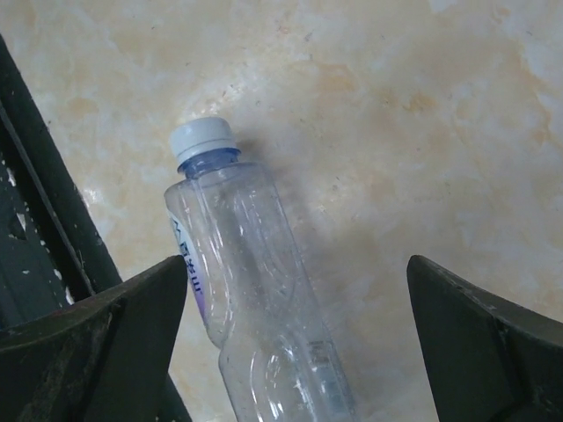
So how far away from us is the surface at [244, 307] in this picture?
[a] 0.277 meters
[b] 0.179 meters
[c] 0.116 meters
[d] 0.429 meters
[b] 0.179 meters
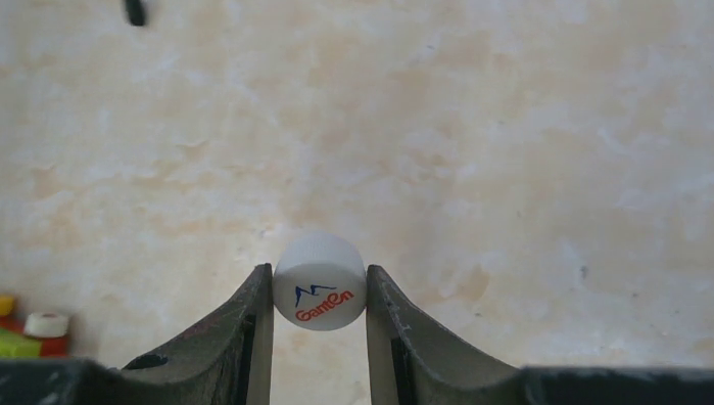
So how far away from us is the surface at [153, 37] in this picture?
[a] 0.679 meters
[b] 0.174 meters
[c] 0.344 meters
[c] 0.344 meters
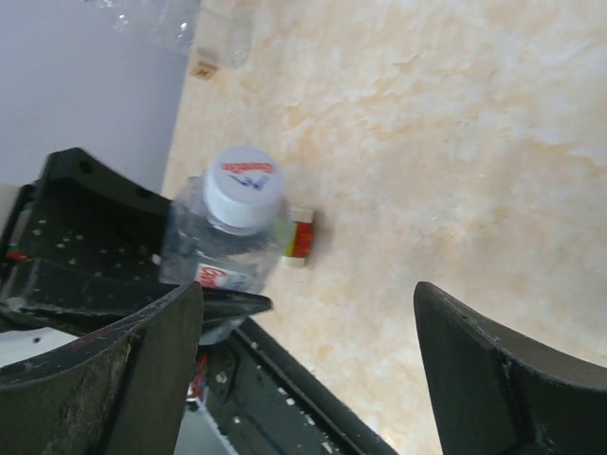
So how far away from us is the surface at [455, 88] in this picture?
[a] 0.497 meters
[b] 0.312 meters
[b] 0.312 meters
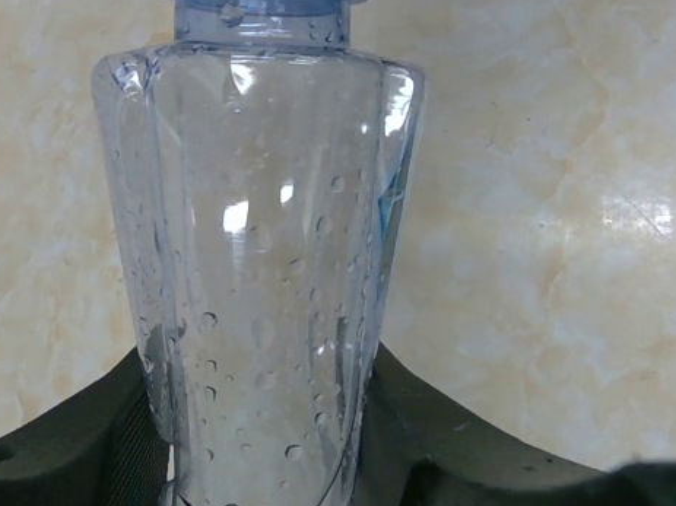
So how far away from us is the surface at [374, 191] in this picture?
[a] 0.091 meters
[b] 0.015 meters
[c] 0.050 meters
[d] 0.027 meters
[a] 0.091 meters
